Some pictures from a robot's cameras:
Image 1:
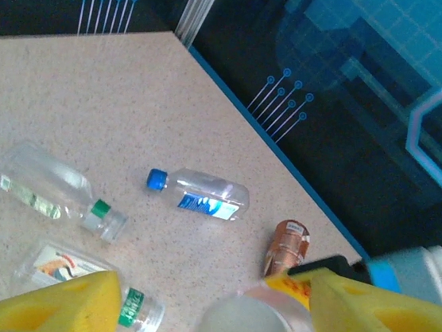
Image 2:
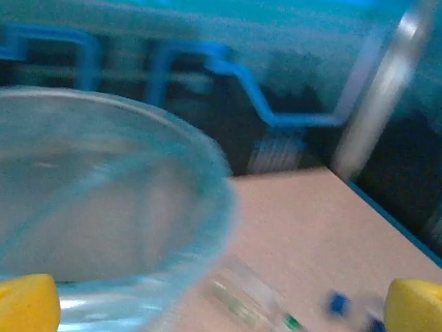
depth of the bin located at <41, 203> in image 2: 17.4in
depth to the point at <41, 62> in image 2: 21.9in
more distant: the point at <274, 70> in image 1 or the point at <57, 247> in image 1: The point at <274, 70> in image 1
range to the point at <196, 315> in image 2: 22.4in
